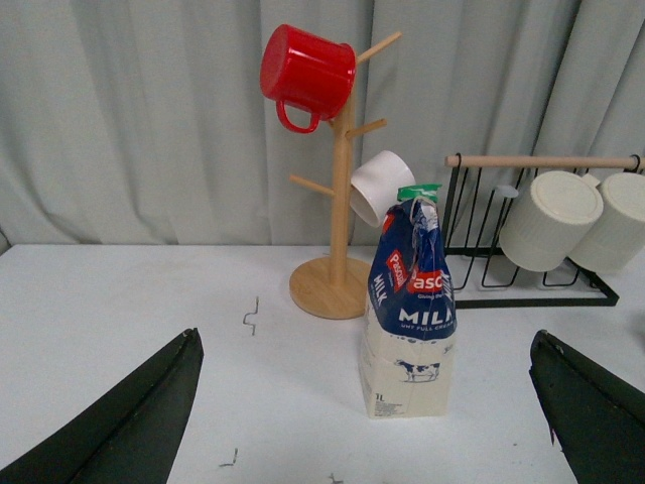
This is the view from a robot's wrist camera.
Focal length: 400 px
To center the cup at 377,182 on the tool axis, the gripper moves 55 mm to the right and 97 mm down.
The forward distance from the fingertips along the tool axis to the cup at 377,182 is 363 mm.
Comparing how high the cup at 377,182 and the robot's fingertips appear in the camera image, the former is higher.
